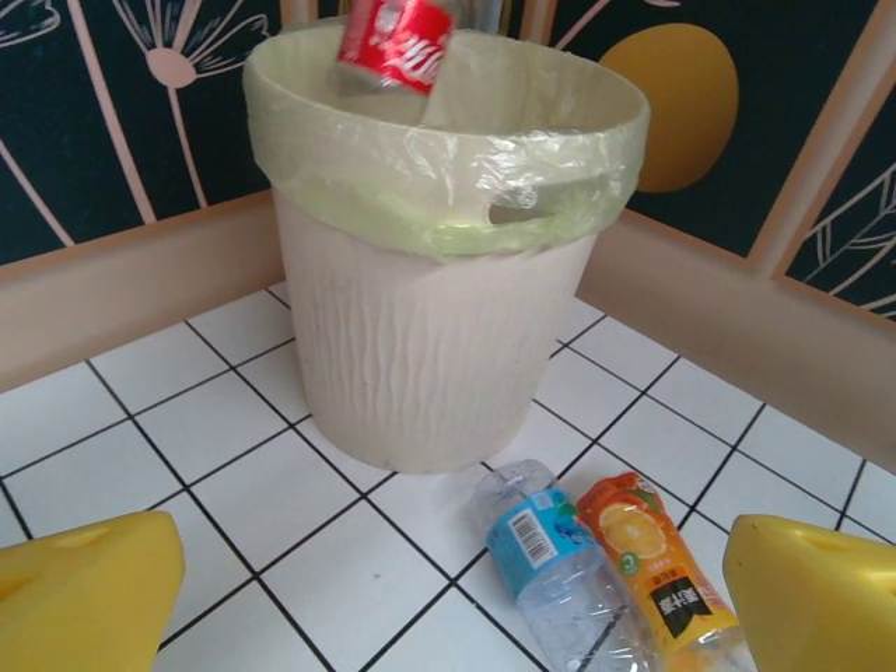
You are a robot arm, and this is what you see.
Depth aside, aligning with the orange juice bottle @ (651, 560) needs a move of 13.7 cm right and 22.8 cm down.
Laterally, the cream bin @ (436, 336) lies away from the gripper tips by 0.9 cm left.
The forward offset of the cream bin @ (436, 336) from the gripper's fingertips along the approach axis is 25.5 cm.
